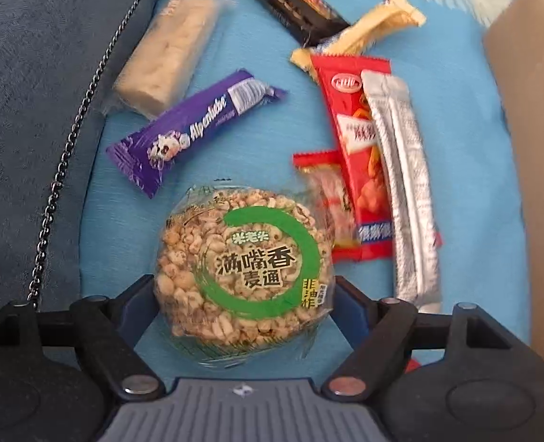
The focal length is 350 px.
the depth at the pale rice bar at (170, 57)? The pale rice bar at (170, 57) has a depth from the camera of 8.3 in.
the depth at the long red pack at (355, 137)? The long red pack at (355, 137) has a depth from the camera of 8.6 in.
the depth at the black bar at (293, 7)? The black bar at (293, 7) has a depth from the camera of 9.9 in.
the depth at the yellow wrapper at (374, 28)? The yellow wrapper at (374, 28) has a depth from the camera of 9.2 in.
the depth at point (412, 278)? Point (412, 278) has a depth from the camera of 7.8 in.
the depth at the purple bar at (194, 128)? The purple bar at (194, 128) has a depth from the camera of 7.5 in.
